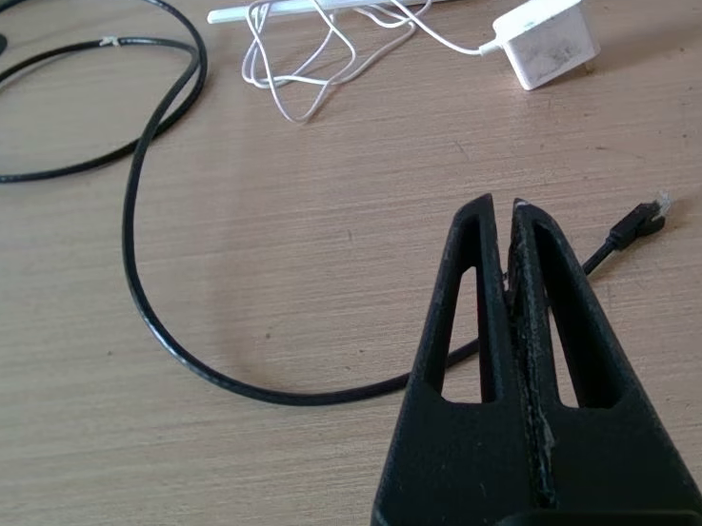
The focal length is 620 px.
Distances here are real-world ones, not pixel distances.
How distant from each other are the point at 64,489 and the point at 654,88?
1.360 ft

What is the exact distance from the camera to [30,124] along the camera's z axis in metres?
0.52

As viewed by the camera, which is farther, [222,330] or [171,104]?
[171,104]

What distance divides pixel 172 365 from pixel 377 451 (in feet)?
0.40

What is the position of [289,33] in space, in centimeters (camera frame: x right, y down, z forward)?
(-5.2, -19.6, 53.5)

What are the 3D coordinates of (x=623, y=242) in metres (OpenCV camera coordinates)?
(0.144, -0.011, 0.312)

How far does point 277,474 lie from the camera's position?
0.948 ft

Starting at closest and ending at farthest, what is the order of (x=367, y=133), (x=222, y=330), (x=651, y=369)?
(x=651, y=369), (x=222, y=330), (x=367, y=133)

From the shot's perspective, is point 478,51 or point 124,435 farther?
point 478,51

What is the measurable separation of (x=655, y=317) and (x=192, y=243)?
10.55 inches

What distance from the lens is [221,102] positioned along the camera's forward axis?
0.49 meters

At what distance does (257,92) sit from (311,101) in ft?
0.16

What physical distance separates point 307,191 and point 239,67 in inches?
6.81

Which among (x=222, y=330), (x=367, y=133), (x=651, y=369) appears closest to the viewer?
(x=651, y=369)

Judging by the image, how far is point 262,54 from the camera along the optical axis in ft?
1.70

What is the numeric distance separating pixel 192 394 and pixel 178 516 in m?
0.06

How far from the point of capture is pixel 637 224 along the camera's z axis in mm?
314

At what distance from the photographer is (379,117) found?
0.44 metres

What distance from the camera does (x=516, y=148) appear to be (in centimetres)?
38.6

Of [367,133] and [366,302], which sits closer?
[366,302]

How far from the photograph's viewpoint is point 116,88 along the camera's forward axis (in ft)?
1.73

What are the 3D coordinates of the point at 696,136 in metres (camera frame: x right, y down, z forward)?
(0.216, -0.080, 0.358)

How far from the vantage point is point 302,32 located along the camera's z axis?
531 mm
